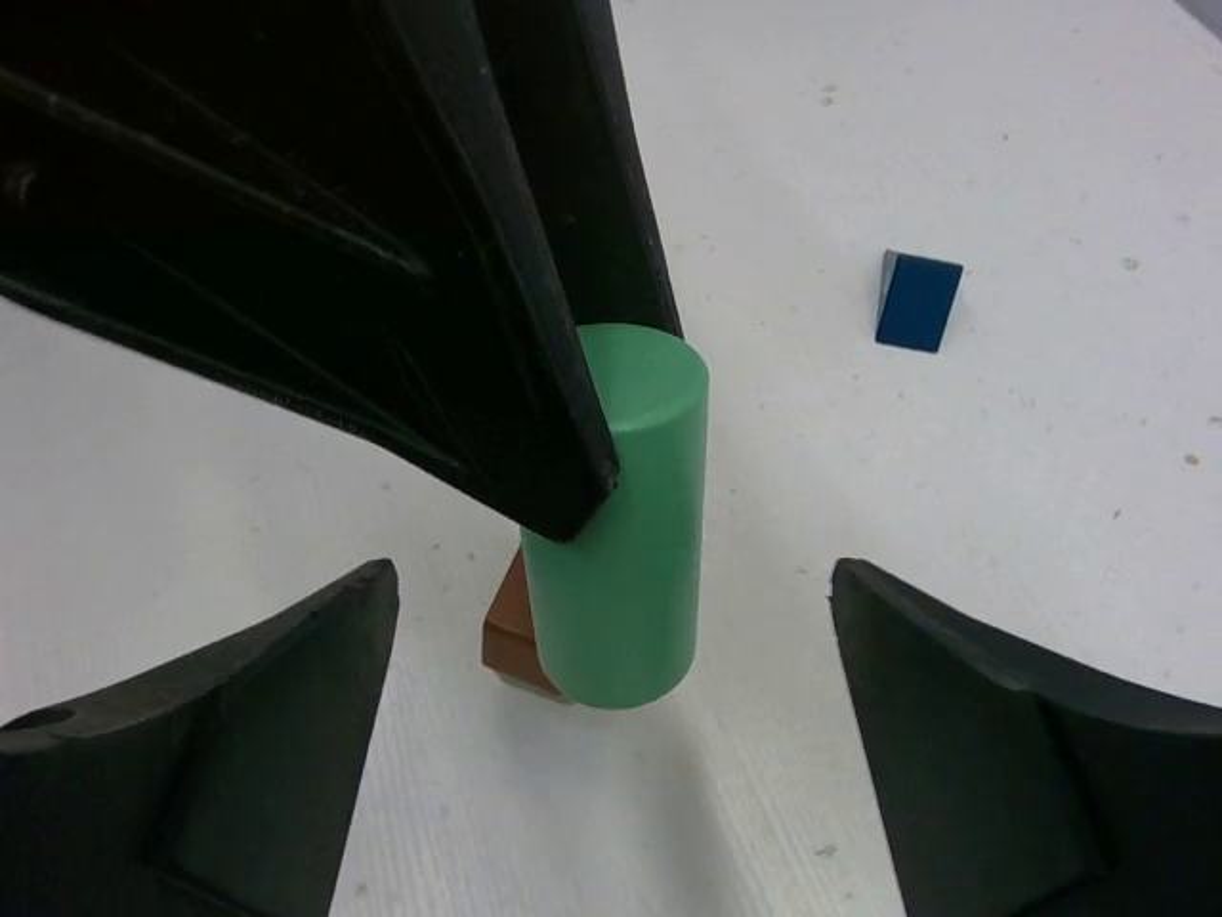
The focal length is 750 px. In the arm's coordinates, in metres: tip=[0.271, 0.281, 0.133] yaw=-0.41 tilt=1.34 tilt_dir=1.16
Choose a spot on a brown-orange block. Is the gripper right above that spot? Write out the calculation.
Brown-orange block: at (512, 648)
Where the gripper would land: (619, 560)
Offset right in the picture ≈ -0.036 m
Offset up in the picture ≈ 0.008 m (as if seen from straight overhead; perspective puts the point's pixel below the landing spot)
Picture right, in the arm's axes = (cos(yaw), sin(yaw)) = (cos(-0.41), sin(-0.41)) = (0.917, -0.399)
Picture up, in the arm's axes = (-sin(yaw), cos(yaw)) = (0.399, 0.917)
Move = offset right * picture right + offset up * picture up = -0.036 * (0.917, -0.399) + 0.008 * (0.399, 0.917) = (-0.030, 0.022) m
Goal = tip + move = (0.271, 0.281) + (-0.030, 0.022) = (0.241, 0.303) m
Distance to move = sqrt((-0.030)^2 + 0.022^2) = 0.037 m
Lined up (within 0.02 m)? 0.037 >= 0.02, so no
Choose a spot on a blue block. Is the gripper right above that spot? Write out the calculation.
Blue block: at (921, 300)
Where the gripper would land: (619, 560)
Offset right in the picture ≈ 0.136 m
Offset up in the picture ≈ 0.173 m
Picture right, in the arm's axes = (cos(yaw), sin(yaw)) = (cos(-0.41), sin(-0.41)) = (0.917, -0.399)
Picture up, in the arm's axes = (-sin(yaw), cos(yaw)) = (0.399, 0.917)
Move = offset right * picture right + offset up * picture up = 0.136 * (0.917, -0.399) + 0.173 * (0.399, 0.917) = (0.194, 0.104) m
Goal = tip + move = (0.271, 0.281) + (0.194, 0.104) = (0.465, 0.385) m
Distance to move = sqrt(0.194^2 + 0.104^2) = 0.220 m
Lined up (within 0.02 m)? 0.220 >= 0.02, so no
